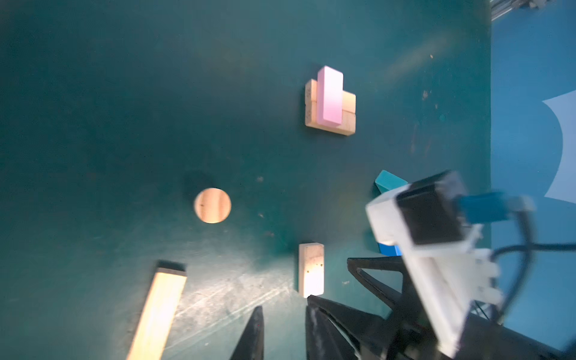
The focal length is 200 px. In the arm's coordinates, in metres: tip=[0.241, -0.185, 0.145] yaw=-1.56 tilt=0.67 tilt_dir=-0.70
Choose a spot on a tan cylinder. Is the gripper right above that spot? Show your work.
Tan cylinder: pixel (212, 205)
Spot straight below the gripper: (223, 250)
Error right in the picture ≈ -0.016 m
Error up in the picture ≈ 0.045 m
Picture right, in the arm's axes = (cos(yaw), sin(yaw)) = (cos(-1.56), sin(-1.56)) = (0.011, -1.000)
Picture up, in the arm's axes = (-sin(yaw), cos(yaw)) = (1.000, 0.011)
Move = error right × picture right + error up × picture up = -0.016 × (0.011, -1.000) + 0.045 × (1.000, 0.011) = (0.045, 0.016) m
Goal = tip + move = (0.241, -0.185) + (0.045, 0.016) = (0.286, -0.169) m
Distance to move = √(0.045² + 0.016²) = 0.048 m
Lined up (within 0.02 m)? 0.048 ≥ 0.02, so no
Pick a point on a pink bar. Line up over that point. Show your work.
Pink bar: pixel (329, 97)
Spot straight below the gripper: (223, 250)
Error right in the picture ≈ 0.118 m
Error up in the picture ≈ 0.166 m
Picture right, in the arm's axes = (cos(yaw), sin(yaw)) = (cos(-1.56), sin(-1.56)) = (0.011, -1.000)
Picture up, in the arm's axes = (-sin(yaw), cos(yaw)) = (1.000, 0.011)
Move = error right × picture right + error up × picture up = 0.118 × (0.011, -1.000) + 0.166 × (1.000, 0.011) = (0.167, -0.116) m
Goal = tip + move = (0.241, -0.185) + (0.167, -0.116) = (0.408, -0.301) m
Distance to move = √(0.167² + (-0.116)²) = 0.203 m
Lined up before the move (within 0.02 m)? 0.203 ≥ 0.02, so no
